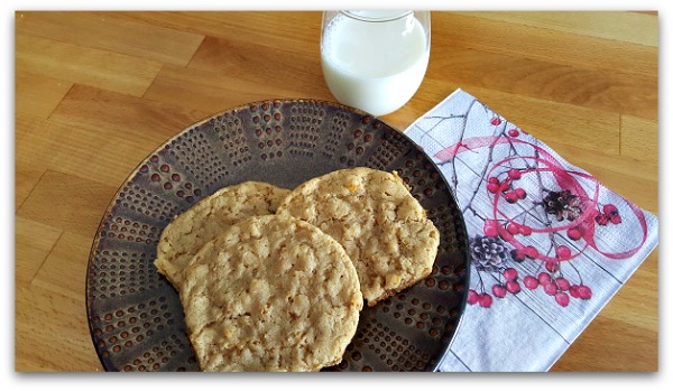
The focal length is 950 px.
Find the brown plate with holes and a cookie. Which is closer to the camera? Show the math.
Brown plate with holes: pixel (288, 164), depth ≈ 69.5 cm
Cookie: pixel (272, 298), depth ≈ 59.9 cm
Depths: 59.9 < 69.5
Closer: cookie
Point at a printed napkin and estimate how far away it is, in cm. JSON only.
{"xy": [528, 238], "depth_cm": 68.1}
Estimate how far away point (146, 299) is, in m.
0.631
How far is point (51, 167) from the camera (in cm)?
74.1
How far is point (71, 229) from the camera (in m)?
0.705
